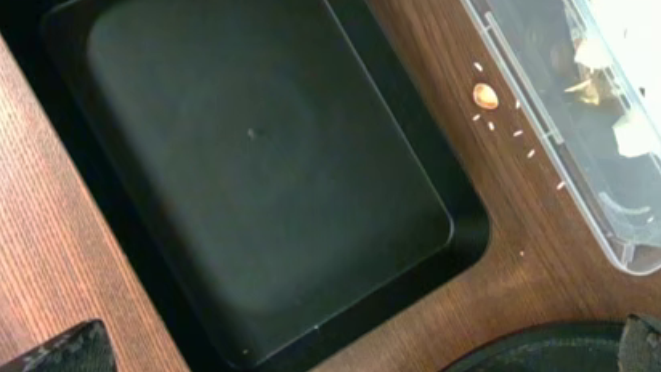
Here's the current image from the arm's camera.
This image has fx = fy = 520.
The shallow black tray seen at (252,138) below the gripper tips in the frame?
No.

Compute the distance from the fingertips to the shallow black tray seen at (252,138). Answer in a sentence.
The fingertips are 9.9 inches from the shallow black tray seen at (252,138).

